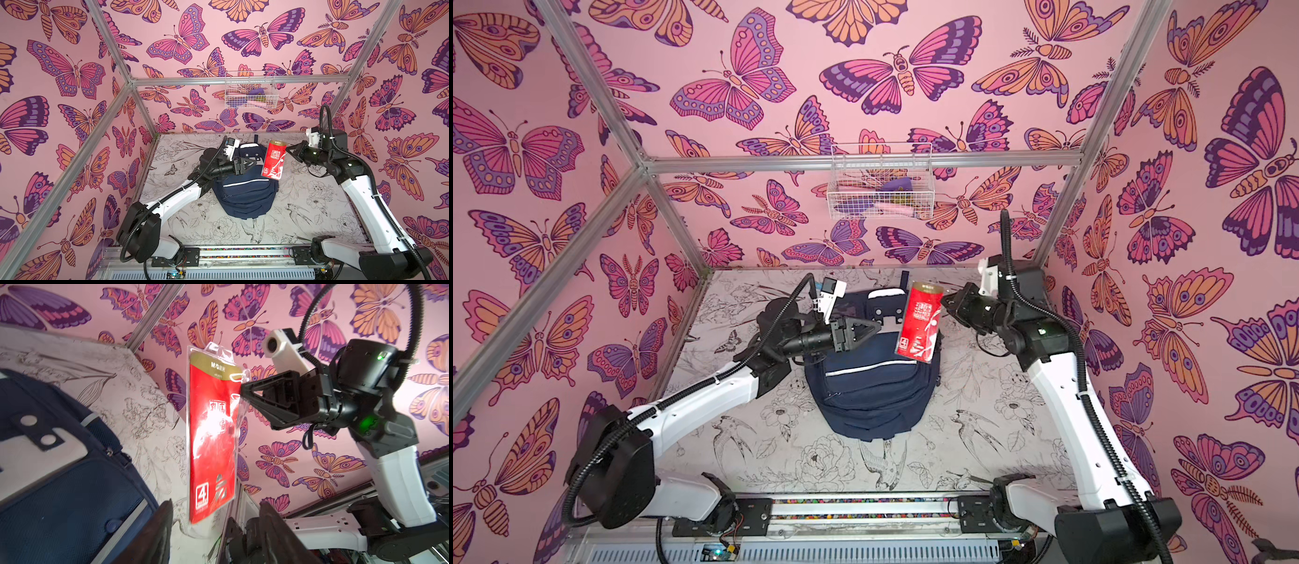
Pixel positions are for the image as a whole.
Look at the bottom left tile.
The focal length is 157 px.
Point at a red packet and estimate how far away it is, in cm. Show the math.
Pixel: (211, 441)
Opposite edges: (212, 513), (217, 347)
Apparent span = √((217 − 212)² + (513 − 347)²) = 166 px
Physical span ≈ 17.6 cm
Distance from the camera = focal length × physical span ÷ apparent span = 157 × 17.6 ÷ 166 = 16.6 cm
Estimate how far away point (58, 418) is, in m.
0.24
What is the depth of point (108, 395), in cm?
44.8
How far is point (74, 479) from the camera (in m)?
0.20
